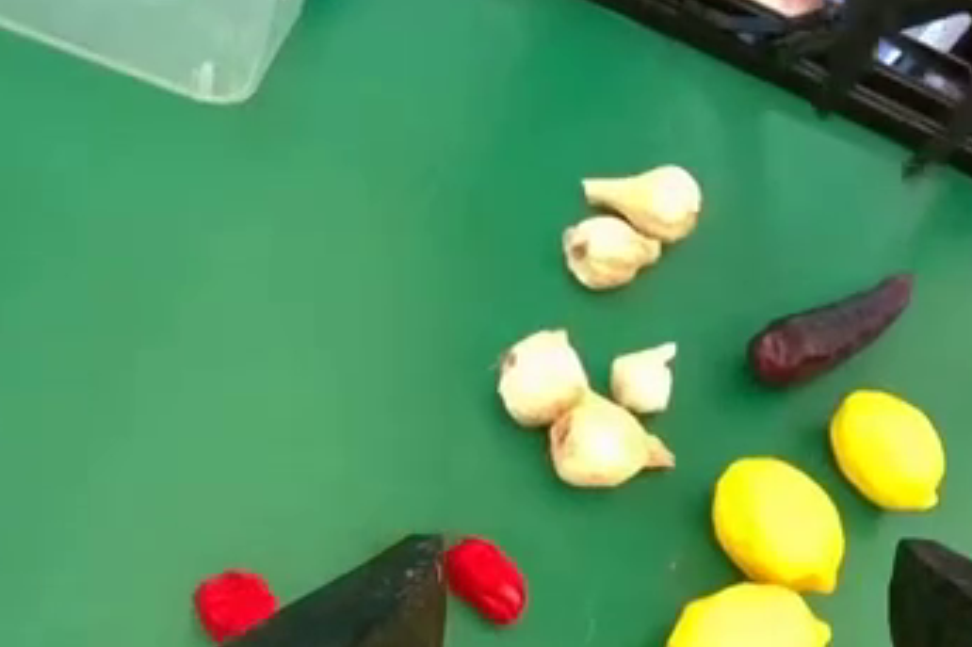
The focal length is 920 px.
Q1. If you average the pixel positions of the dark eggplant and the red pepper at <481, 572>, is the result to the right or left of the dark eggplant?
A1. Left.

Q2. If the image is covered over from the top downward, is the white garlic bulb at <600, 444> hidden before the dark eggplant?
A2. No.

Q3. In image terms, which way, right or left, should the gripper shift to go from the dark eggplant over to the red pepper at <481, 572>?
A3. Left.

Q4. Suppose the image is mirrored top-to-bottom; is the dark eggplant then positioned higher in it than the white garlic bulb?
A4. No.

